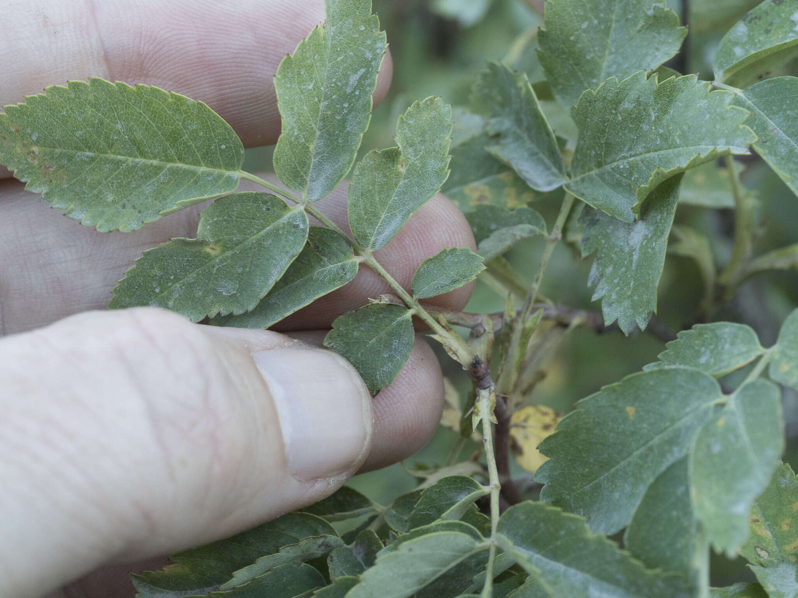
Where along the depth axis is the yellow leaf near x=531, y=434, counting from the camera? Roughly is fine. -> Roughly 13 cm from the viewpoint.
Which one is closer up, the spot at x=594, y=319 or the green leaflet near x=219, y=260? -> It looks like the green leaflet near x=219, y=260 is nearer.
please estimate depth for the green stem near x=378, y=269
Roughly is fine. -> Maybe 10 cm.
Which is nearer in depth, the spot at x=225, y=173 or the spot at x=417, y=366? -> It's the spot at x=225, y=173.
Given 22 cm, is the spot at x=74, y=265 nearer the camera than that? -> Yes
